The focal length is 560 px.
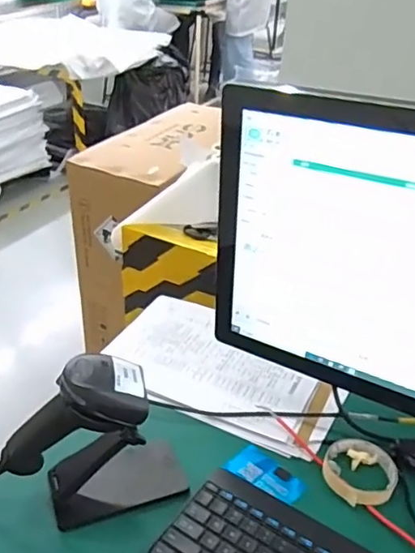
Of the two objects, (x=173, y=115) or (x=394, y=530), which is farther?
(x=173, y=115)

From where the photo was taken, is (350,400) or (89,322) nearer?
(350,400)

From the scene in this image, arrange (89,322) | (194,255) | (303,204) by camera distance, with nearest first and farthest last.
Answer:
(303,204), (194,255), (89,322)

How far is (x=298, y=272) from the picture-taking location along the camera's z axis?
62.3cm

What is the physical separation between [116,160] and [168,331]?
875 mm

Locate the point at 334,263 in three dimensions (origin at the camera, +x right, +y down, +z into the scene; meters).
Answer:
(0.132, -0.012, 0.602)

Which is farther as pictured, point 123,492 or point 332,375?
point 332,375

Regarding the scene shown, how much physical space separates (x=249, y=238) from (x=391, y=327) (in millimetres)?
176

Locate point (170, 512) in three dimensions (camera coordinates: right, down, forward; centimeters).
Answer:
(-4.0, 25.5, 58.9)

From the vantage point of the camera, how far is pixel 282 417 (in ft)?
2.31

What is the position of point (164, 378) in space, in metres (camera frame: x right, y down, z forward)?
(-0.059, 0.141, 0.769)

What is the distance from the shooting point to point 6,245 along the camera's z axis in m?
2.68

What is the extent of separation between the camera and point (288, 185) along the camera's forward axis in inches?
23.05

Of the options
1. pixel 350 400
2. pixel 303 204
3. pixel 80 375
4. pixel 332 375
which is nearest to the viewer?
pixel 80 375

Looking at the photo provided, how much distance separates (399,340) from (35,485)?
0.43m

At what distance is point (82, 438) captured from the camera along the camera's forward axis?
60.6 centimetres

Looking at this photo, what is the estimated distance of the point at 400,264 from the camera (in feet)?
1.88

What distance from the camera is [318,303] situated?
625 millimetres

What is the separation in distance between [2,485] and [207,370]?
0.31 meters

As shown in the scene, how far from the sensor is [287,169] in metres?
0.58

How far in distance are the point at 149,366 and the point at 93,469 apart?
229 millimetres

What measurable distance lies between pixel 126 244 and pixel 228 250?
41.7 cm

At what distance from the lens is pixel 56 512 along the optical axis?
0.57 m
